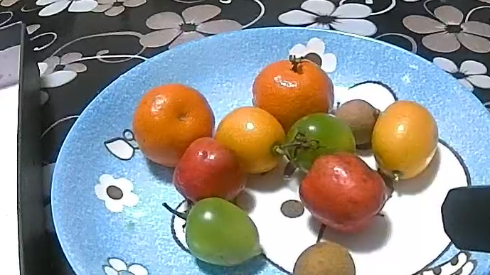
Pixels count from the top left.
The small round tan fruit located at column 325, row 268 doesn't move. Which way, right or left, does the blue plate located at column 115, row 227 need to travel in the image to reach it?
Answer:
right
Moving the red fruit located at column 345, row 192 horizontally to reach the blue plate located at column 115, row 227: right or left?
Answer:
left
Is the red fruit located at column 345, row 192 too wide for the jaws at an opening of 20 millimetres?
Answer:
yes
Moving the red fruit located at column 345, row 192 toward the small round tan fruit located at column 325, row 268: up or down, as seen in the picture?
Answer:
down
